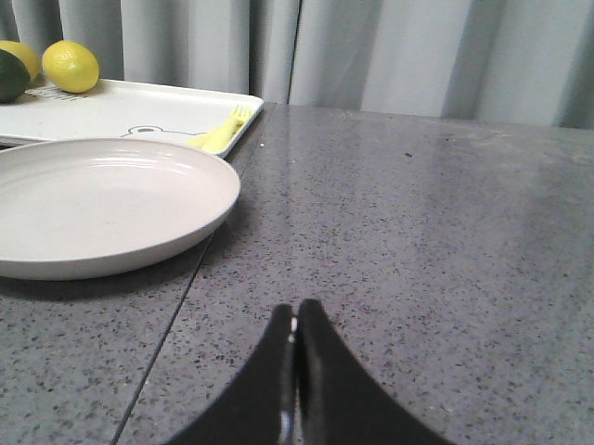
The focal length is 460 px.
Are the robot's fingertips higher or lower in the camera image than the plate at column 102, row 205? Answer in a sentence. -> In the camera image, the robot's fingertips appear lower than the plate at column 102, row 205.
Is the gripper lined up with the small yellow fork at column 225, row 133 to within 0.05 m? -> No.
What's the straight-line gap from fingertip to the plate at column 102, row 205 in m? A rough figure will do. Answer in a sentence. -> Measured from the fingertips, the plate at column 102, row 205 is 0.27 m away.
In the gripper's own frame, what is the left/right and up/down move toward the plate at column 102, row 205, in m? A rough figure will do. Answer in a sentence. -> To center the plate at column 102, row 205 on the tool axis, the gripper moves 0.15 m to the left and 0.04 m down.
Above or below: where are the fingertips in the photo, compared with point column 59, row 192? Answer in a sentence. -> In the photo, the fingertips are below point column 59, row 192.
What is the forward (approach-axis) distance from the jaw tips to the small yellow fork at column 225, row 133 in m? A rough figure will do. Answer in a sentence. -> Counting only the direction the gripper points, the small yellow fork at column 225, row 133 is ahead of the jaw tips by 0.39 m.
